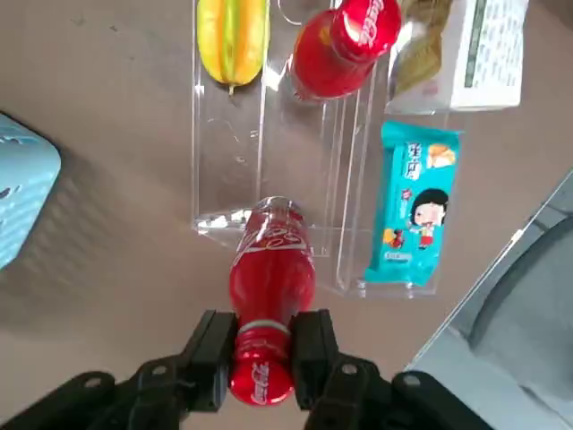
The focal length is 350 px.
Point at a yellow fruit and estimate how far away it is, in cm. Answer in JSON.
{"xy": [231, 26], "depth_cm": 31.4}
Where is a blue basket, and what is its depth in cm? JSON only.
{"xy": [30, 163], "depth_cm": 32.9}
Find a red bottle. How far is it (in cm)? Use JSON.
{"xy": [263, 375], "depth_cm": 11.5}
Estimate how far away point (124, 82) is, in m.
0.381
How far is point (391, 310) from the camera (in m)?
0.483
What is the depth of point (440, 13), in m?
0.179
